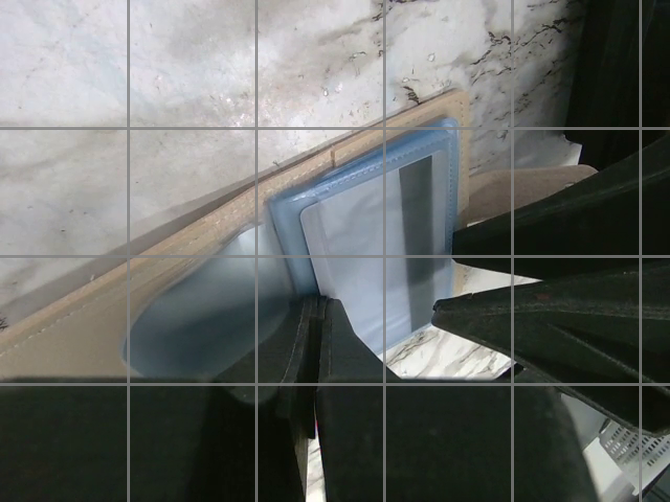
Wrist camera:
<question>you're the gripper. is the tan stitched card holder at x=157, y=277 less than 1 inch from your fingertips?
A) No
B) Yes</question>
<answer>A</answer>
